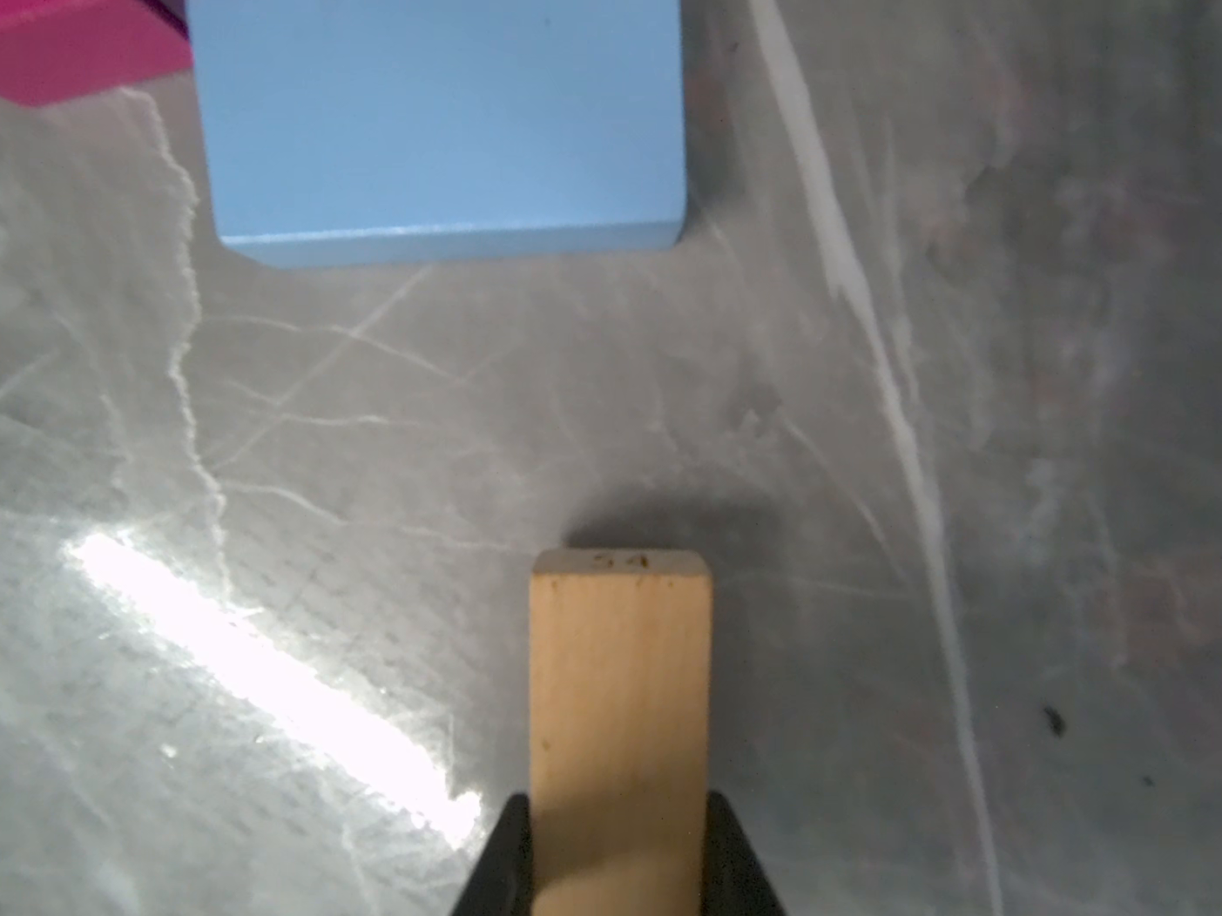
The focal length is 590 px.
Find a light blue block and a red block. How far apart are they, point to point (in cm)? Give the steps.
Light blue block: at (425, 120), depth ≈ 7.3 cm
Red block: at (42, 43), depth ≈ 7.5 cm
Gap in the image plane ≈ 5.1 cm
Depth gap = 7.5 - 7.3 = 0.2 cm
Total distance = √(gap in the image plane² + depth gap²) = √(5.1² + 0.2²) = 5.1 cm
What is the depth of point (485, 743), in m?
0.101
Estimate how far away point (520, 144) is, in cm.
7.4
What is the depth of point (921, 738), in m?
0.103
